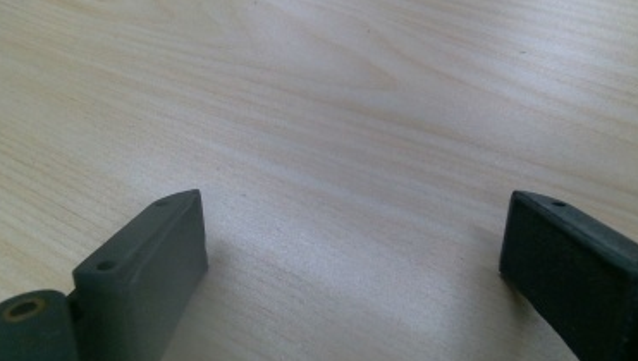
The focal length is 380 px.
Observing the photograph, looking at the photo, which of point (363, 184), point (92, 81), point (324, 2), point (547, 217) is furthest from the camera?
point (324, 2)

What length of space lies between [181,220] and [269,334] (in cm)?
4.0

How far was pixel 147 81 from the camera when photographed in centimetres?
13.7

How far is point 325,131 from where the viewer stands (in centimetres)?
12.5

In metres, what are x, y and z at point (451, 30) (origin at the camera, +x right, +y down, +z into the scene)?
(0.053, -0.060, 0.149)

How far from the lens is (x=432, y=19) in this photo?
15.2 centimetres

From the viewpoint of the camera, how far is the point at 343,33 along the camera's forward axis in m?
0.148

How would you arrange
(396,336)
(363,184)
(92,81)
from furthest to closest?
(92,81), (363,184), (396,336)

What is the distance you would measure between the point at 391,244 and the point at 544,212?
0.041 m

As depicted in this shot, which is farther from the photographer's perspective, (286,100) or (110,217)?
(286,100)

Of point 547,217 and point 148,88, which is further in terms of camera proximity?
point 148,88

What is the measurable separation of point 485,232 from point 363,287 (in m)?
0.039

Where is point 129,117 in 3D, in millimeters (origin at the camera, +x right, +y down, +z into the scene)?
(-65, -21, 128)

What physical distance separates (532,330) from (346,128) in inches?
3.10

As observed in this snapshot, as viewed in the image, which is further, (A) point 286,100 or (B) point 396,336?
(A) point 286,100

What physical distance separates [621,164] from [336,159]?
0.299 feet

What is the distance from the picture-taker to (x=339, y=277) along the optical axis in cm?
10.1

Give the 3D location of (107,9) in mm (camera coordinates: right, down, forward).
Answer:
(-88, -72, 157)

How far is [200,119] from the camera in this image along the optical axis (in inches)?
5.02

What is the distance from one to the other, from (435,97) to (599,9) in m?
0.089

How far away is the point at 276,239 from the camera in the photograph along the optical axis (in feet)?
0.348

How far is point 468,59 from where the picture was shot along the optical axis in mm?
141

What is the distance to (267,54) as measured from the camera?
0.143 meters
